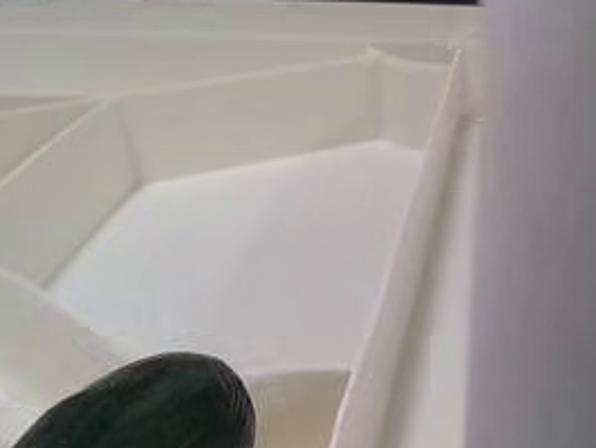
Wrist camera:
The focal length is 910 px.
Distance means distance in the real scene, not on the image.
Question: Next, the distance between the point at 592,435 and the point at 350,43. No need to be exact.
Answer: Around 336 millimetres, point to point.

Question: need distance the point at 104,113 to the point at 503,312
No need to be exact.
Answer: I'd say 293 millimetres.

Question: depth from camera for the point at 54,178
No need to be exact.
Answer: Its depth is about 306 millimetres.

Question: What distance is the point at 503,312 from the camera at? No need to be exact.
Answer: Its depth is about 60 millimetres.

